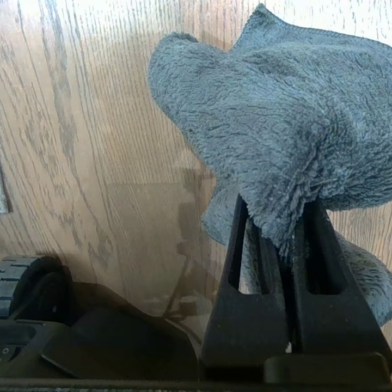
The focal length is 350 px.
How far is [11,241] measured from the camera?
577 mm

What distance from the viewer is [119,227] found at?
537mm

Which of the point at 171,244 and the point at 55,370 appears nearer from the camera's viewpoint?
the point at 55,370

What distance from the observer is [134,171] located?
501 mm

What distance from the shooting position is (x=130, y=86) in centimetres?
46.1

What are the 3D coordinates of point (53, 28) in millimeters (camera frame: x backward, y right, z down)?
(-453, -171, -204)

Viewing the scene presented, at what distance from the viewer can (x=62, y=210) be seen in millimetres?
542

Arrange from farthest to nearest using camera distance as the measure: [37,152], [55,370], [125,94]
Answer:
[37,152], [125,94], [55,370]

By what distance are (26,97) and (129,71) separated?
14.2cm

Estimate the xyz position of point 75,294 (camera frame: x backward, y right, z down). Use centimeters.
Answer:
(-59.3, -19.0, 15.8)

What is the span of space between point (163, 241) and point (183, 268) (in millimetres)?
53

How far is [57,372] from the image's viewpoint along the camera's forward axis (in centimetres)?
35.0

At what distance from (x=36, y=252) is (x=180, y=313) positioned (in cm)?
24.1

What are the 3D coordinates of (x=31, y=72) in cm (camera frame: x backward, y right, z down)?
(-47.7, -20.6, -15.7)

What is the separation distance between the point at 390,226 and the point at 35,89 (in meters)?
0.517

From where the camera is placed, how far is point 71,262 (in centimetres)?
57.3

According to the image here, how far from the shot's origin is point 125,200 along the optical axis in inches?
20.46

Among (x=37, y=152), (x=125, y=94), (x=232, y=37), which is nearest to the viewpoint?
(x=232, y=37)

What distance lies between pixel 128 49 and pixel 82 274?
0.344m

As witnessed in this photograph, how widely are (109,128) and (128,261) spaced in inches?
7.99

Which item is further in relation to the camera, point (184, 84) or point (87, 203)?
point (87, 203)

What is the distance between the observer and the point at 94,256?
562mm

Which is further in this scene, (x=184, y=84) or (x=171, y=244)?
(x=171, y=244)
